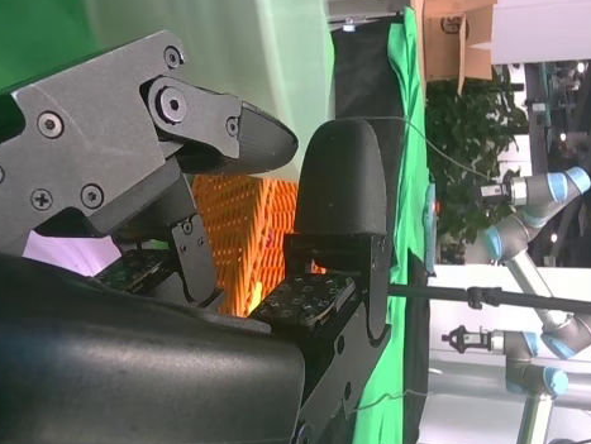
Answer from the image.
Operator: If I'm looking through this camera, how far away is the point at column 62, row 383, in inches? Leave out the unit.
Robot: 2.6
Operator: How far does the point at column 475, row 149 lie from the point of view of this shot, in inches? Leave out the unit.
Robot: 175.3
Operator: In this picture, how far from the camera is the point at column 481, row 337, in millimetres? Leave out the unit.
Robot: 1483
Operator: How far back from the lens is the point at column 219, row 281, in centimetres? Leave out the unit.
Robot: 33.8
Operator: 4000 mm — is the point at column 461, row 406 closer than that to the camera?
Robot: Yes.
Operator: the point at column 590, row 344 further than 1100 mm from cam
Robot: Yes.
